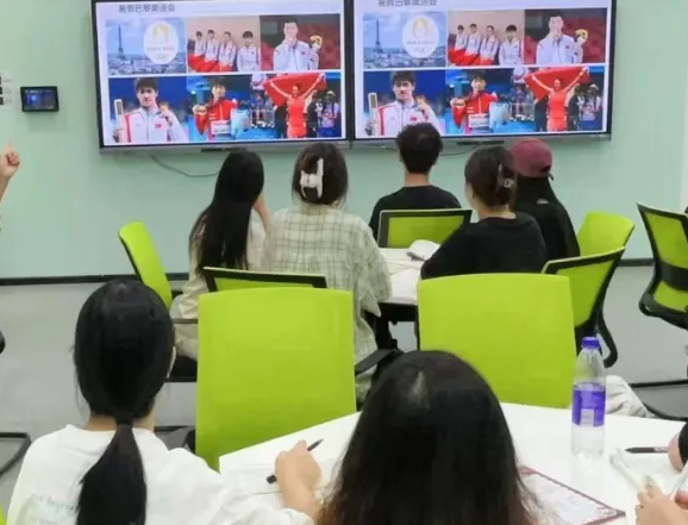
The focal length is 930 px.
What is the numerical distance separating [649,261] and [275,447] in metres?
5.46

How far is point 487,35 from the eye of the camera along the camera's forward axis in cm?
642

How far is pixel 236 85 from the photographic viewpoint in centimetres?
636

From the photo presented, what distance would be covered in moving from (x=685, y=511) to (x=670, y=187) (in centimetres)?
561

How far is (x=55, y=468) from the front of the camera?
4.52 ft

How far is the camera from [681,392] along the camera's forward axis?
4476 mm

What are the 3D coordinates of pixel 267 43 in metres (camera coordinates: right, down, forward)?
(-0.52, -1.49, 6.32)

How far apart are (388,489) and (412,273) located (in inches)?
104

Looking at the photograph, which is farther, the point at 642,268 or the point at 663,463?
the point at 642,268

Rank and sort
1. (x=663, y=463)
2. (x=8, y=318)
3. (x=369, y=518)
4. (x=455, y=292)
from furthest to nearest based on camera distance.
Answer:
1. (x=8, y=318)
2. (x=455, y=292)
3. (x=663, y=463)
4. (x=369, y=518)

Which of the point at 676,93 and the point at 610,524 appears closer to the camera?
the point at 610,524

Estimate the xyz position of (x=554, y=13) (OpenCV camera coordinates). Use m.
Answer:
(1.43, -1.70, 6.41)

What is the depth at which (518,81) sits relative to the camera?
648cm

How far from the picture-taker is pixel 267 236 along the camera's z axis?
3349 millimetres

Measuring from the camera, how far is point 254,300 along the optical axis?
2469mm

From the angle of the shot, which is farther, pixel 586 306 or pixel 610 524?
pixel 586 306

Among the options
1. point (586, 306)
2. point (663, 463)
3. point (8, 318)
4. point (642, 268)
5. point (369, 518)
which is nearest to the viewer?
point (369, 518)

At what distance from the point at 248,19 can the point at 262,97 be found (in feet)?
1.72

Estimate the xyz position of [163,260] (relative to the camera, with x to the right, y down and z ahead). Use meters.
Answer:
(-1.30, -0.02, 6.68)

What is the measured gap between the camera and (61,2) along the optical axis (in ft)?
20.6

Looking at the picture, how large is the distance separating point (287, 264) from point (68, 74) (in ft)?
12.4

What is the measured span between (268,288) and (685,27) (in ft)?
16.4

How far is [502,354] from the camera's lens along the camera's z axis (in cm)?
256
